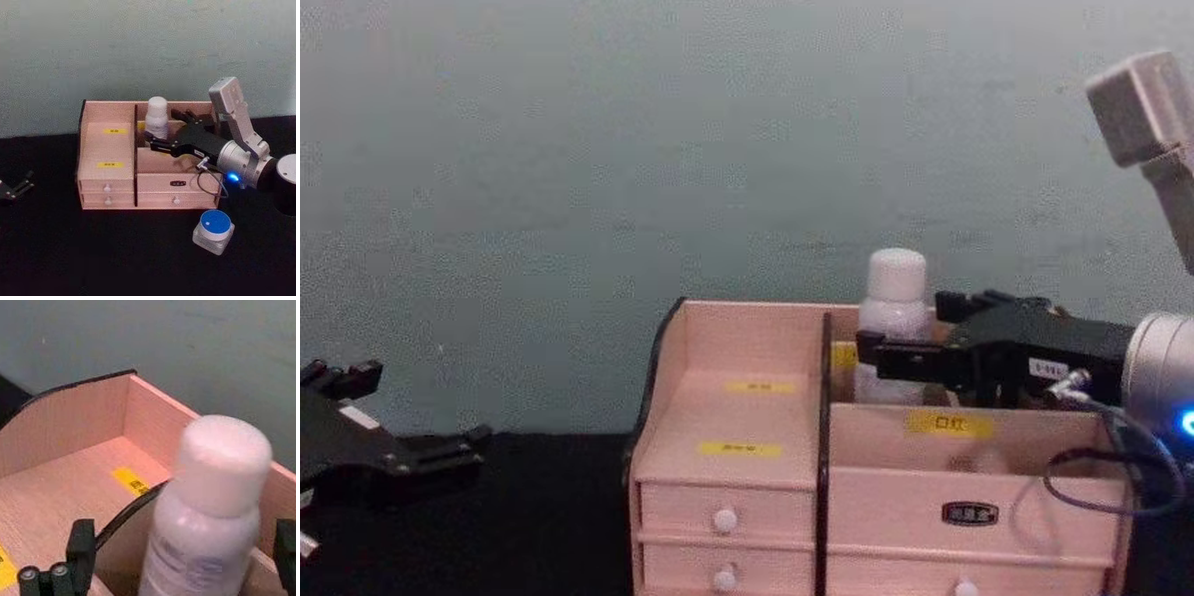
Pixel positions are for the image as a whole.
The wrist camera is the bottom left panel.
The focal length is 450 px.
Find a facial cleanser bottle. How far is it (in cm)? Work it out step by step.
Location: (204, 516)
Endpoints: (152, 513), (257, 535)
Size in pixels = √((257 - 152)² + (535 - 513)²) = 107 px
Physical size ≈ 4.2 cm
Distance from the camera = focal length · physical size / size in pixels = 450 · 4.2 / 107 = 17.7 cm
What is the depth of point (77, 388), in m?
0.31
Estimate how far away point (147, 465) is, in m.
0.33
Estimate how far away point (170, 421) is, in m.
0.31
